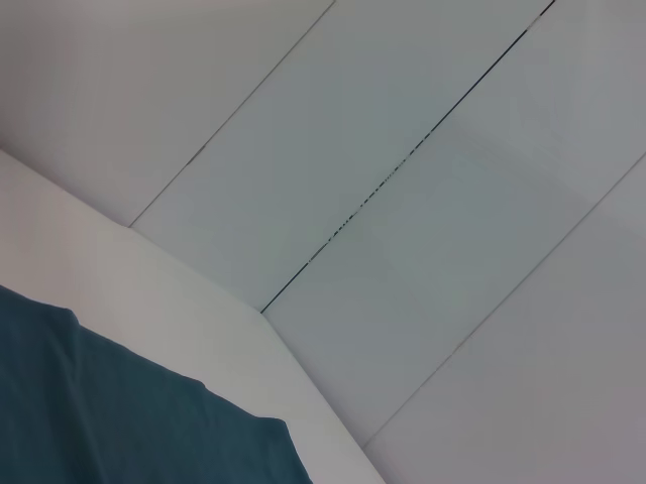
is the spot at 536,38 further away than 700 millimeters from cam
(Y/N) Y
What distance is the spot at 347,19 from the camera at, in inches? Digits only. 41.1
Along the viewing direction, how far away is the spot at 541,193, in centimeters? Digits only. 108.9
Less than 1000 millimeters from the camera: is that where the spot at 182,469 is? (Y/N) Y
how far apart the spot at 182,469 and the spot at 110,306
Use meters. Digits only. 0.249
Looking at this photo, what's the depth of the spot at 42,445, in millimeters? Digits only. 420
